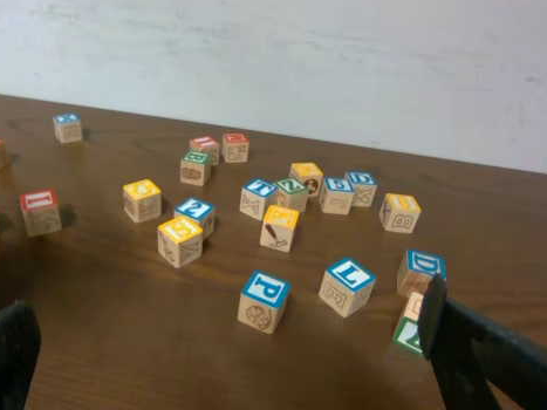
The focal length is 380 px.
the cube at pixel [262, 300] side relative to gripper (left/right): right
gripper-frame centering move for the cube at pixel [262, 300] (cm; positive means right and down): (3, 11)
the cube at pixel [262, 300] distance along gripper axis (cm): 15
